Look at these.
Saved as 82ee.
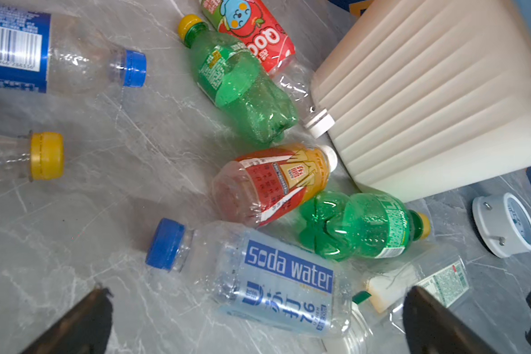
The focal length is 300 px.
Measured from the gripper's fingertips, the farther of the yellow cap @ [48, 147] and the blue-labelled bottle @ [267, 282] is the yellow cap.
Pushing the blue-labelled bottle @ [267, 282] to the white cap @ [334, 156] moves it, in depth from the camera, farther
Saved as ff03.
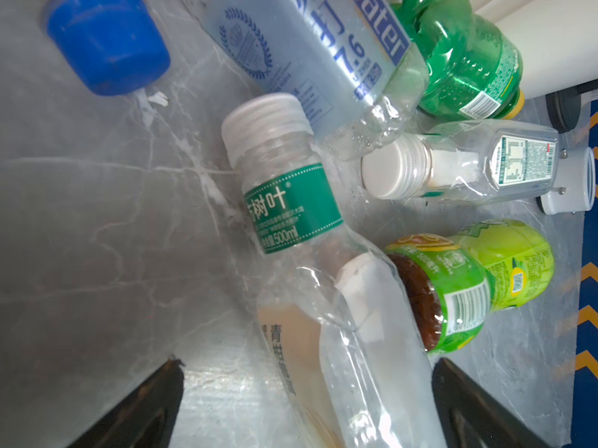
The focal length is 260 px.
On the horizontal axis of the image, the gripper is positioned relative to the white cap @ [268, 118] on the right.
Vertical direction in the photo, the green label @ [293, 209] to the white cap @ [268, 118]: up.
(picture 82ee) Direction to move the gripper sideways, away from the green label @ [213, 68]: right.
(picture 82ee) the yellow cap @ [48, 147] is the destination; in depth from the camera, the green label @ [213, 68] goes closer
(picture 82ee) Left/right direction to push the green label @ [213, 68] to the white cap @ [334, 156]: right.
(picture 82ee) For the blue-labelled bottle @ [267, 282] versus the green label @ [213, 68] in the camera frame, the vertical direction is down.
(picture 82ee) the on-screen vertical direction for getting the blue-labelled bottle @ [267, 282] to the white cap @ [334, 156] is up
